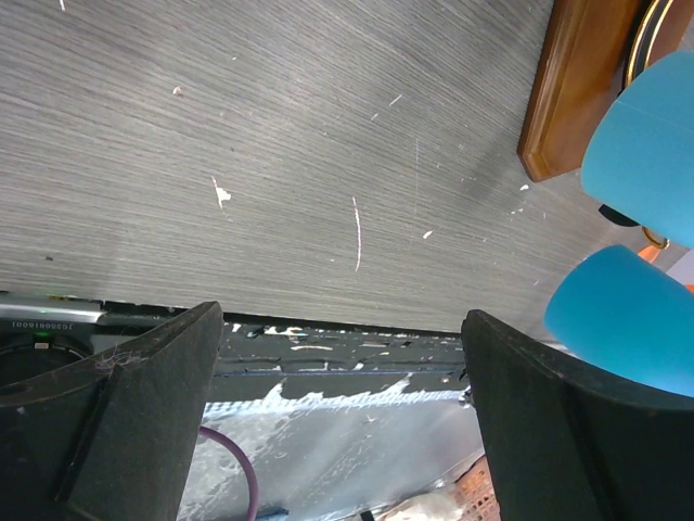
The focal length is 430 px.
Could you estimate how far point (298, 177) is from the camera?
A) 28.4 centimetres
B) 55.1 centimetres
A)
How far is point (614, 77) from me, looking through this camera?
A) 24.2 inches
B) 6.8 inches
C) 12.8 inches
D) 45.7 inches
C)
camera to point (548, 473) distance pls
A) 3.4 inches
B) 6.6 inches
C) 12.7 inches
A)
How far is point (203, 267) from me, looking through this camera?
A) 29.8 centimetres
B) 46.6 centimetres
A)
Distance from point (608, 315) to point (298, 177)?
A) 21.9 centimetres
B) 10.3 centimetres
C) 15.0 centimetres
A)
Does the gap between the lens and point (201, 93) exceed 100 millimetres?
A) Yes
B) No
A)
